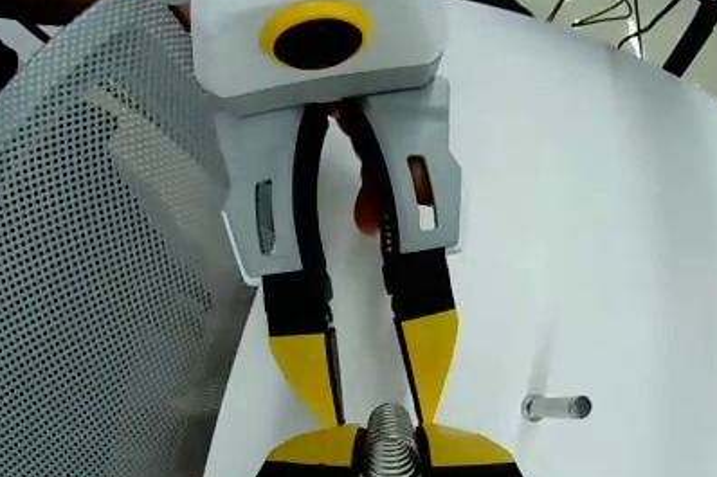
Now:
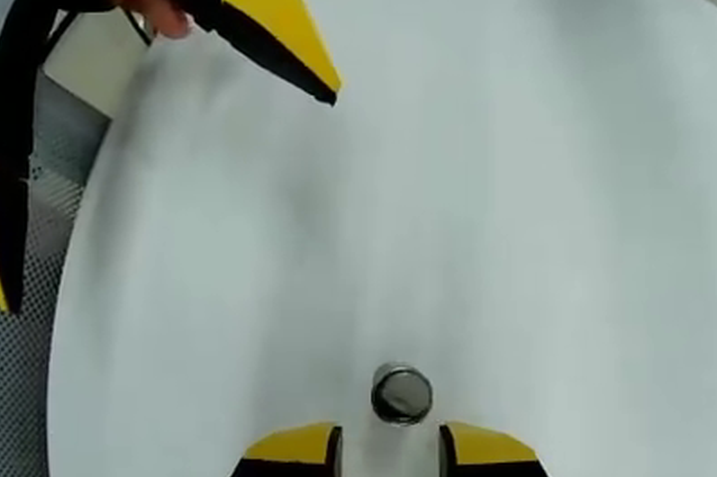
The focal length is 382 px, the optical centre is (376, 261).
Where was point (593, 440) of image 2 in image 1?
[638, 454]
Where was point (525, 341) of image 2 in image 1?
[608, 387]
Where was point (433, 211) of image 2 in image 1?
[564, 298]
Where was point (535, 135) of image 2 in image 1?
[625, 251]
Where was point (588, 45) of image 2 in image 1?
[663, 177]
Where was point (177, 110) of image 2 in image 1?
hidden
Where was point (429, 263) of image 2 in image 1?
[560, 332]
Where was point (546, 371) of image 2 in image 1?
[617, 407]
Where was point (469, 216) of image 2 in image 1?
[584, 304]
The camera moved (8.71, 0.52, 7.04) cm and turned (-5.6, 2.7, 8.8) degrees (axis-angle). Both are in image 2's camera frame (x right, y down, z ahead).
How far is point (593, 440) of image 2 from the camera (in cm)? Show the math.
In image 1: (638, 454)
Lens distortion: too large to triangulate
Estimated depth ≈ 13.1 cm
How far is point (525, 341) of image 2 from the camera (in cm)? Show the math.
In image 1: (608, 387)
Lens distortion: too large to triangulate
Estimated depth ≈ 14.4 cm
